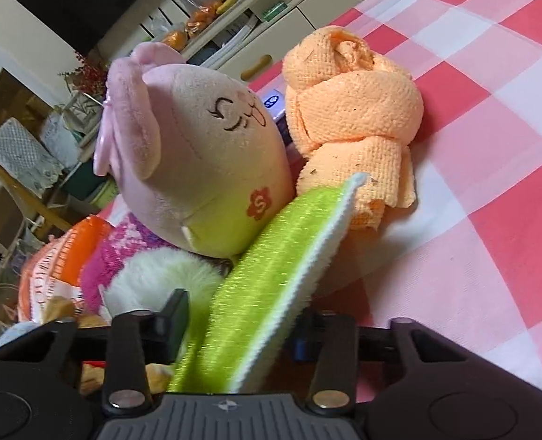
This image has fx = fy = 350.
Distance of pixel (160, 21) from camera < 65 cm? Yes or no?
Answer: no
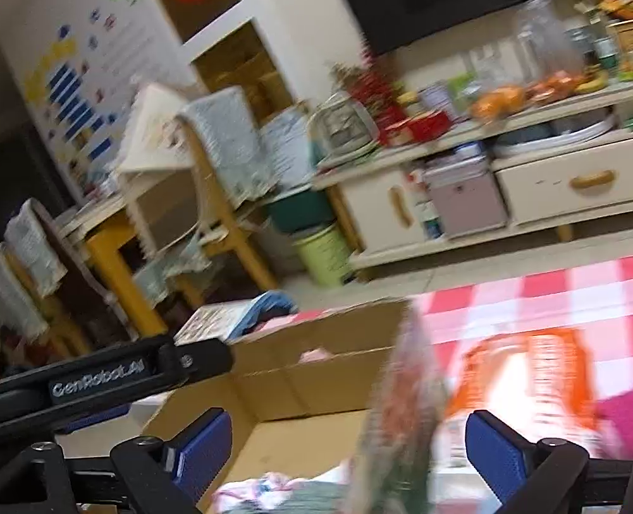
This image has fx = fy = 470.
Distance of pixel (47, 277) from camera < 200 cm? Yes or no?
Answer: yes
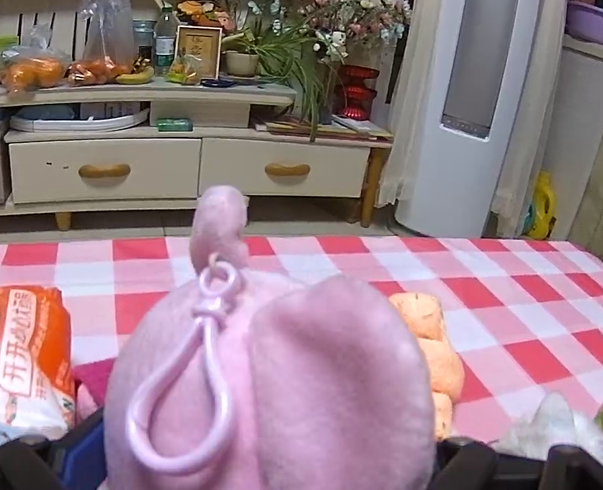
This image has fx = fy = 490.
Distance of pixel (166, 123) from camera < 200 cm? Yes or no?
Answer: yes
